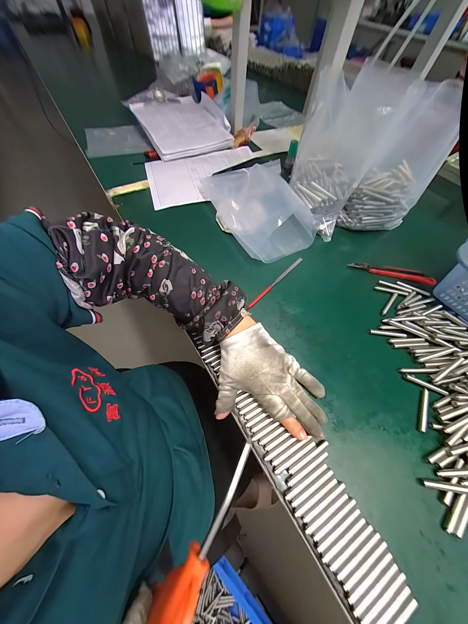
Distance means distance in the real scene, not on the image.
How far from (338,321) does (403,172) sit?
0.337 m

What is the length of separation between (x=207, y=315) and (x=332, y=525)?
25.6cm

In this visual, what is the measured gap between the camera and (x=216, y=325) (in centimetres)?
23.9

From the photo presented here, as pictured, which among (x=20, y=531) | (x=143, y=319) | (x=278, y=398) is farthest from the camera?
(x=143, y=319)

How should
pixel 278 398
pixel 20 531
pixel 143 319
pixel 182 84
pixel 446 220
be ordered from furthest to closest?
1. pixel 143 319
2. pixel 182 84
3. pixel 446 220
4. pixel 278 398
5. pixel 20 531

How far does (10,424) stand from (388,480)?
0.359 meters

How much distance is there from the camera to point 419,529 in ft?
0.715

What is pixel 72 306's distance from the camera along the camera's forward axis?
0.202 meters

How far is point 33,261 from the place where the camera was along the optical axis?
6.67 inches

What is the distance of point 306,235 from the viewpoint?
0.459 meters

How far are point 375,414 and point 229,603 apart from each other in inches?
31.40

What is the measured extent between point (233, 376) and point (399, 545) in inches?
9.29

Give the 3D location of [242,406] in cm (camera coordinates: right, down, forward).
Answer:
(1.0, 12.1, 26.0)

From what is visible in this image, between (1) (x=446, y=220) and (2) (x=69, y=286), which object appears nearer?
(2) (x=69, y=286)

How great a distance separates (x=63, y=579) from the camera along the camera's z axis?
0.131 m

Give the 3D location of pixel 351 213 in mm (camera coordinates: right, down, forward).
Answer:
(252, -211, 436)

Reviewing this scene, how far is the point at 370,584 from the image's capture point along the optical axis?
0.631 ft

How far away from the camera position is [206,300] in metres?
0.249

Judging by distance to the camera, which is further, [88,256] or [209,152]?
[209,152]

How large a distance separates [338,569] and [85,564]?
8.73 inches

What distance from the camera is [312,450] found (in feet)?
0.794

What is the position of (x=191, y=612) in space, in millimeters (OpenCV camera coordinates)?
(-32, 225, 153)

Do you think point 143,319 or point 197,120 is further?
point 143,319
